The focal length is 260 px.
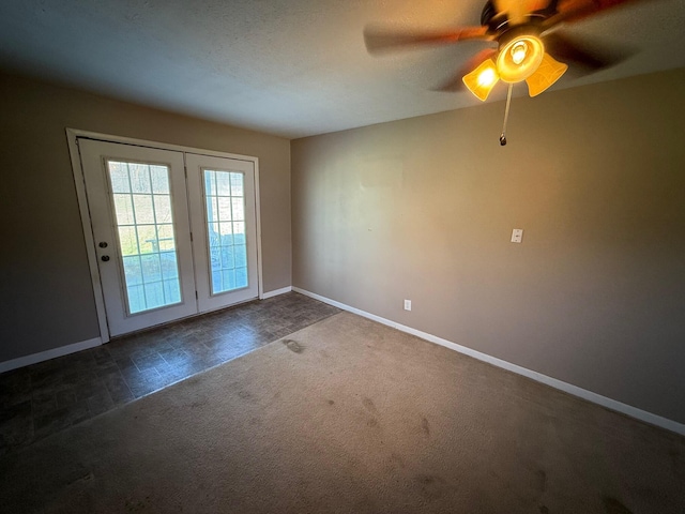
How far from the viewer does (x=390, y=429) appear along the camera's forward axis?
1751 mm

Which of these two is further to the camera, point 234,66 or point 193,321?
point 193,321

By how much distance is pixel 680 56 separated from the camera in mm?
1462

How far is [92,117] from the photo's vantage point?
2334 mm

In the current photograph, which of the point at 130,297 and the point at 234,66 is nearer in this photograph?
the point at 234,66

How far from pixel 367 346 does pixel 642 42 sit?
2.81m

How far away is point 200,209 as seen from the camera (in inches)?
123

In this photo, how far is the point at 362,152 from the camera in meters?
3.13

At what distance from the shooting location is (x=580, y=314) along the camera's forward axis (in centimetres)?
204

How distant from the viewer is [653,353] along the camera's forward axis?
71.9 inches

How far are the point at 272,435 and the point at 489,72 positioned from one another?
241 cm

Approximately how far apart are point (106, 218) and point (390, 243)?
289cm

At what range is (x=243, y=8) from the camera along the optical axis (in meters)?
1.20

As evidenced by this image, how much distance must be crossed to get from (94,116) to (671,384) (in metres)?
5.02

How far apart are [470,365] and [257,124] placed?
11.5 ft

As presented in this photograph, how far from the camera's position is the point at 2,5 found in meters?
1.21

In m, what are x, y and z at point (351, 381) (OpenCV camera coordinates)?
(0.08, 1.06, 2.20)

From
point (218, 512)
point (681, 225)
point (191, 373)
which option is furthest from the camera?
point (191, 373)

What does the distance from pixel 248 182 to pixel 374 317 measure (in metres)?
2.47

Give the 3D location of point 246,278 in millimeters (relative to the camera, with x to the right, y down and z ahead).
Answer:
(-1397, 320, 3795)

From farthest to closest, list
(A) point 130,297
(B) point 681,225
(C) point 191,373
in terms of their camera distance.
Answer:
(A) point 130,297 > (C) point 191,373 > (B) point 681,225

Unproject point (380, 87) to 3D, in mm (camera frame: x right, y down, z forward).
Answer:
(290, -1297, 1989)

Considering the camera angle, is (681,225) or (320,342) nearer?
(681,225)
